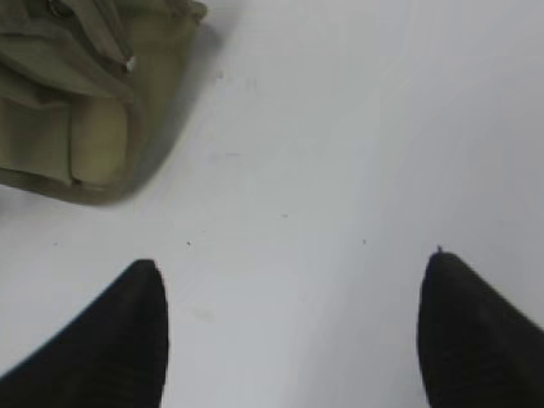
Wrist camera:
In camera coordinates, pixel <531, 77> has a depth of 0.41 m.
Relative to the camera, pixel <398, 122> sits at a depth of 0.41 m.
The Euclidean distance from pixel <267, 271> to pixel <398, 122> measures 0.13 m.
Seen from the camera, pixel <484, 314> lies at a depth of 0.09 m.
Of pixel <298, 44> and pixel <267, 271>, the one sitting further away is pixel <298, 44>.
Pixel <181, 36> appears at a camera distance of 0.41 m.
